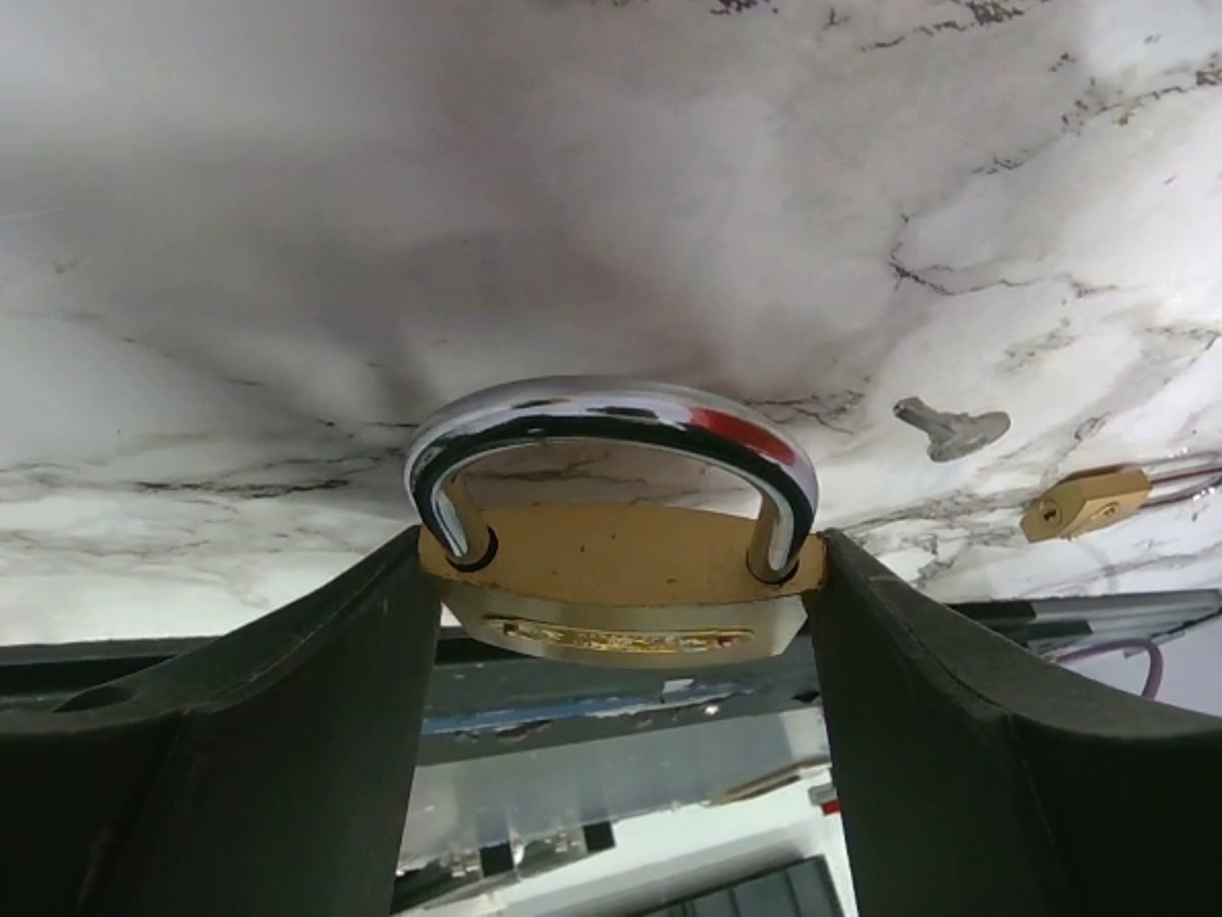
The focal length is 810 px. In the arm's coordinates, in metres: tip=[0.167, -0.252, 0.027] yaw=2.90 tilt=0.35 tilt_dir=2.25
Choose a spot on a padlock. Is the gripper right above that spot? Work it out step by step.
Padlock: pixel (589, 583)
Going straight down, the gripper lands at: (627, 535)
Offset right in the picture ≈ -0.010 m
Offset up in the picture ≈ 0.010 m, ignoring height (the point only appears below the landing spot because of the viewpoint)
Picture right, in the arm's axes = (cos(yaw), sin(yaw)) = (cos(2.90), sin(2.90)) = (-0.971, 0.239)
Picture up, in the arm's axes = (-sin(yaw), cos(yaw)) = (-0.239, -0.971)
Move = offset right * picture right + offset up * picture up = -0.010 * (-0.971, 0.239) + 0.010 * (-0.239, -0.971) = (0.007, -0.012) m
Goal = tip + move = (0.167, -0.252) + (0.007, -0.012) = (0.174, -0.264) m
Distance to move = sqrt(0.007^2 + (-0.012)^2) = 0.014 m
Lined up (within 0.02 m)? 0.014 < 0.02, so yes
